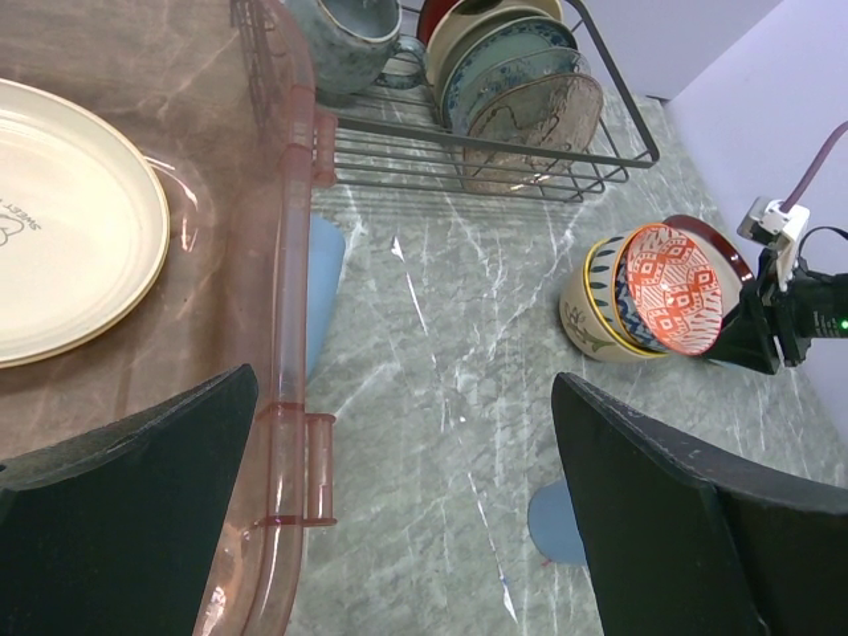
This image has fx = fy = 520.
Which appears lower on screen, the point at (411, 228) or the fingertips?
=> The fingertips.
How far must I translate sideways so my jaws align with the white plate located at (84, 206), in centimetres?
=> Left: 21.9 cm.
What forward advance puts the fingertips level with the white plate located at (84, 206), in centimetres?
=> Roughly 19.0 cm.
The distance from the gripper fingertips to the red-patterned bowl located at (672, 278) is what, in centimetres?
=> Roughly 43.0 cm.
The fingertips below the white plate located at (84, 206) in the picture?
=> Yes.
